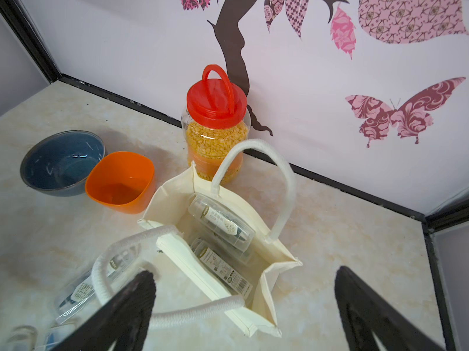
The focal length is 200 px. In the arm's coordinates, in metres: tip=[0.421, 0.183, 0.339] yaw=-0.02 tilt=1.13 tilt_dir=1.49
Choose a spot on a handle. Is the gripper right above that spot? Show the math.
Handle: at (256, 144)
Where the gripper would land: (227, 309)
Error right in the image: about 0.018 m
Error up in the image: about 0.140 m
Image right, in the arm's axes = (cos(yaw), sin(yaw)) = (cos(-0.02), sin(-0.02)) = (1.000, -0.020)
Image up, in the arm's axes = (-sin(yaw), cos(yaw)) = (0.020, 1.000)
Move = error right * image right + error up * image up = 0.018 * (1.000, -0.020) + 0.140 * (0.020, 1.000) = (0.021, 0.140) m
New position = tip + move = (0.421, 0.183) + (0.021, 0.140) = (0.442, 0.323) m
Length of the move = sqrt(0.021^2 + 0.140^2) = 0.142 m
Lined up (within 0.02 m)? 0.142 >= 0.02, so no
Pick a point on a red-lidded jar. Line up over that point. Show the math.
Red-lidded jar: at (215, 118)
Where the gripper would land: (227, 309)
Error right in the image: about -0.039 m
Error up in the image: about 0.248 m
Image right, in the arm's axes = (cos(yaw), sin(yaw)) = (cos(-0.02), sin(-0.02)) = (1.000, -0.020)
Image up, in the arm's axes = (-sin(yaw), cos(yaw)) = (0.020, 1.000)
Move = error right * image right + error up * image up = -0.039 * (1.000, -0.020) + 0.248 * (0.020, 1.000) = (-0.034, 0.249) m
New position = tip + move = (0.421, 0.183) + (-0.034, 0.249) = (0.387, 0.432) m
Length of the move = sqrt((-0.034)^2 + 0.249^2) = 0.251 m
Lined up already (within 0.02 m)? 0.251 >= 0.02, so no
